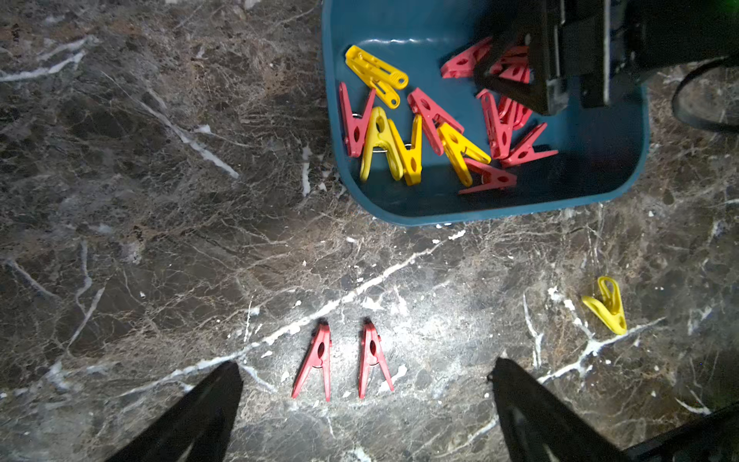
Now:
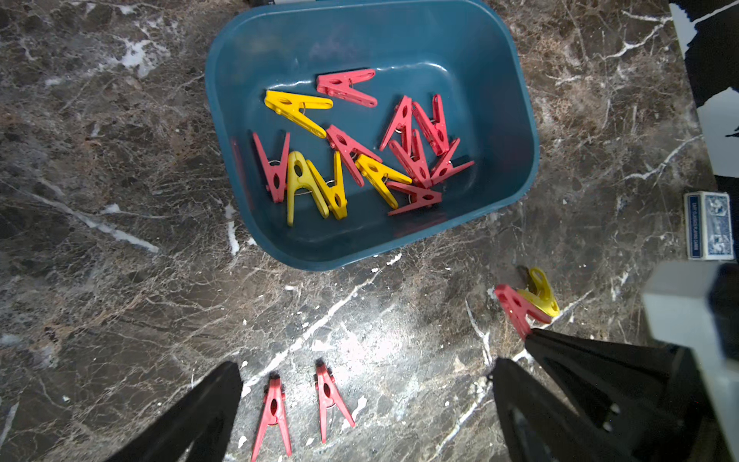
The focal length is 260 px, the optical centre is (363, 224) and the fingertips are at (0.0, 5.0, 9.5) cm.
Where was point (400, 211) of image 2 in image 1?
[471, 191]
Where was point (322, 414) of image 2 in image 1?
[364, 371]
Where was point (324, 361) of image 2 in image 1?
[371, 320]
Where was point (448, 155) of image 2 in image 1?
[531, 139]
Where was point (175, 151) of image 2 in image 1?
[266, 84]
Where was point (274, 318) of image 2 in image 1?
[331, 266]
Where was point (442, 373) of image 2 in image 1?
[487, 363]
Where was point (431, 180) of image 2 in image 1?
[509, 161]
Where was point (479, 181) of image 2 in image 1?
[562, 173]
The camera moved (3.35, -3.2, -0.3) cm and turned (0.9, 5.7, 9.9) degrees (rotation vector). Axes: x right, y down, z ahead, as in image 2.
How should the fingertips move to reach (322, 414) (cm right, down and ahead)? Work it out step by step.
Same point in image 1: (364, 371)
Lens distortion: small
Without the rotation = (364, 371) rotated by (-0.9, -5.7, -9.9) degrees = (364, 376)
Parallax in x = 364 − 322 = 42 px
Pixels from centre = 364 − 363 = 1 px
Depth = (focal length × move right − pixels from centre × move ahead) / parallax = (260 × 3.35 − 1 × (-0.3)) / 42 = (871 − (-0.3)) / 42 = 871.3 / 42 = 20.7 cm
Right of the camera ≈ -3.2 cm
Down from the camera ≈ 14.2 cm
From the fingertips = (right, down, depth) − fingertips = (-3.2, 14.2, 20.7) − (0.0, 5.0, 9.5) = (-3.2, 9.2, 11.2) cm
Between the fingers? no
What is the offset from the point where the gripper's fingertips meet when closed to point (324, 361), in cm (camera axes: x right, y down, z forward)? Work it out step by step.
Same point in image 1: (371, 320)
Lens distortion: small
Without the rotation = (371, 320) rotated by (-0.9, -5.7, -9.9) degrees = (362, 324)
Parallax in x = 362 − 324 = 38 px
Pixels from centre = 362 − 363 = -1 px
Depth = (focal length × move right − pixels from centre × move ahead) / parallax = (260 × 3.35 − (-1) × (-0.3)) / 38 = (871 − 0.3) / 38 = 870.7 / 38 = 22.9 cm
Right of the camera ≈ -3.4 cm
Down from the camera ≈ 11.3 cm
From the fingertips = (right, down, depth) − fingertips = (-3.4, 11.3, 22.9) − (0.0, 5.0, 9.5) = (-3.4, 6.3, 13.4) cm
Between the fingers? no
